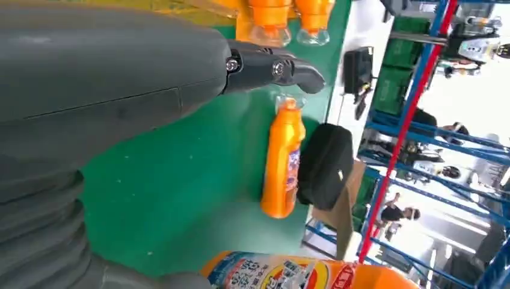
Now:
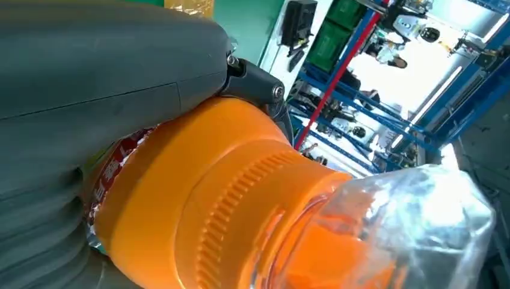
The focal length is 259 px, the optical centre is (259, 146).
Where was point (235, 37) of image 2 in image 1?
[300, 94]
